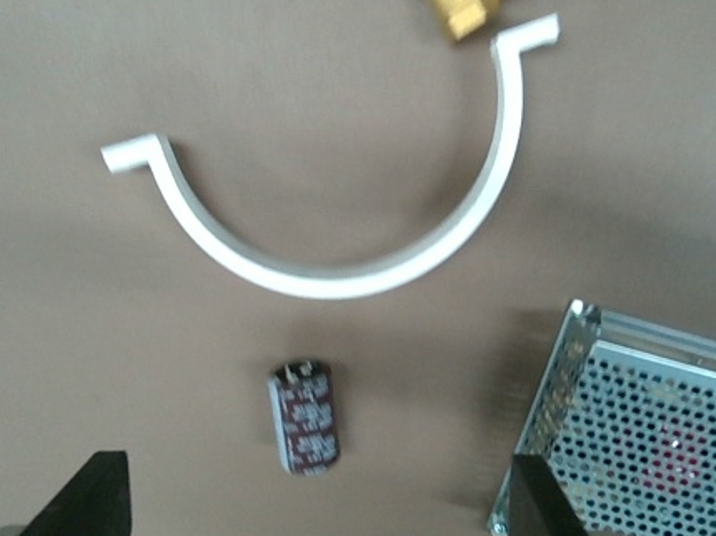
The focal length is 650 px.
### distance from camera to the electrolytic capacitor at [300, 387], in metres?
0.295 metres.

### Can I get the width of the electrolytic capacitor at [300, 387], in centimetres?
2.8 centimetres.

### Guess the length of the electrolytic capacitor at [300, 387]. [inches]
2.1 inches.

